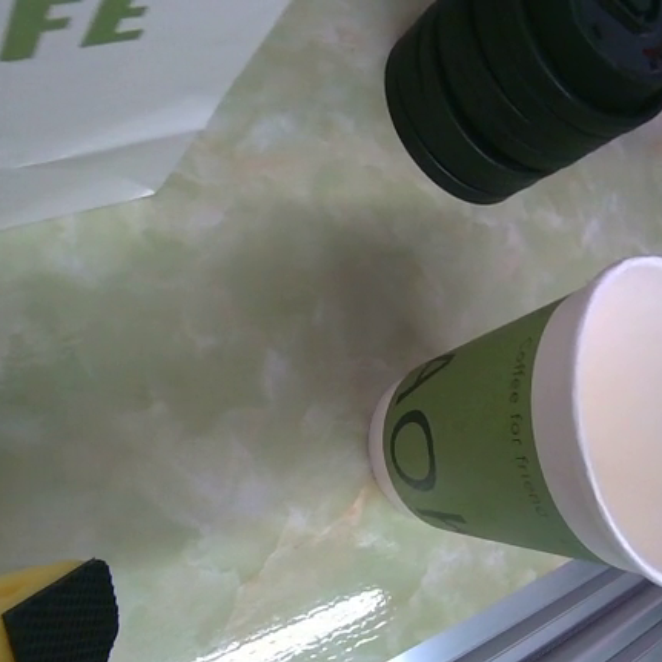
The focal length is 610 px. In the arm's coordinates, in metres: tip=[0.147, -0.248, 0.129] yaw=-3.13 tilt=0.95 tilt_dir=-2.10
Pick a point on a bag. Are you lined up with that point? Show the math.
Bag: at (52, 108)
Spot straight below the gripper: (184, 540)
Error right in the image ≈ -0.057 m
Error up in the image ≈ 0.084 m
Image right, in the arm's axes = (cos(yaw), sin(yaw)) = (cos(-3.13), sin(-3.13)) = (-1.000, -0.012)
Image up, in the arm's axes = (-sin(yaw), cos(yaw)) = (0.012, -1.000)
Move = error right · image right + error up · image up = -0.057 · (-1.000, -0.012) + 0.084 · (0.012, -1.000) = (0.058, -0.083) m
Goal = tip + move = (0.147, -0.248) + (0.058, -0.083) = (0.205, -0.331) m
Distance to move = √(0.058² + (-0.083)²) = 0.101 m
Lined up (within 0.02 m)? 0.101 ≥ 0.02, so no
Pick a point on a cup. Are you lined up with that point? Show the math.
Cup: at (582, 461)
Spot straight below the gripper: (184, 540)
Error right in the image ≈ 0.052 m
Error up in the image ≈ 0.019 m
Image right, in the arm's axes = (cos(yaw), sin(yaw)) = (cos(-3.13), sin(-3.13)) = (-1.000, -0.012)
Image up, in the arm's axes = (-sin(yaw), cos(yaw)) = (0.012, -1.000)
Move = error right · image right + error up · image up = 0.052 · (-1.000, -0.012) + 0.019 · (0.012, -1.000) = (-0.052, -0.020) m
Goal = tip + move = (0.147, -0.248) + (-0.052, -0.020) = (0.095, -0.268) m
Distance to move = √((-0.052)² + (-0.020)²) = 0.056 m
Lined up (within 0.02 m)? 0.056 ≥ 0.02, so no
